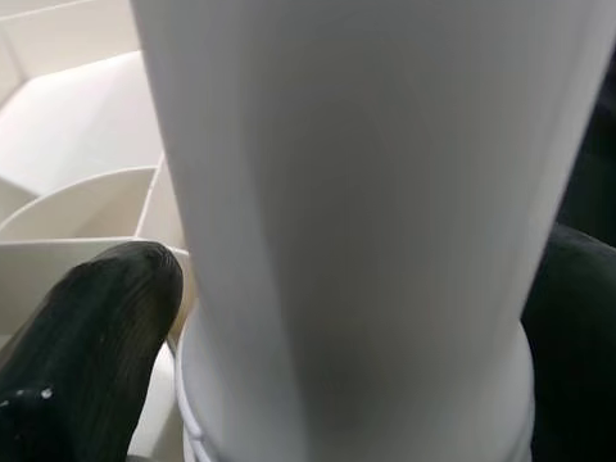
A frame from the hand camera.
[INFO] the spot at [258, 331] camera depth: 2.4 inches
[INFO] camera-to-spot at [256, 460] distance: 2.7 inches
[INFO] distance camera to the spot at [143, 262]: 3.1 inches
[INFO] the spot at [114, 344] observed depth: 2.6 inches
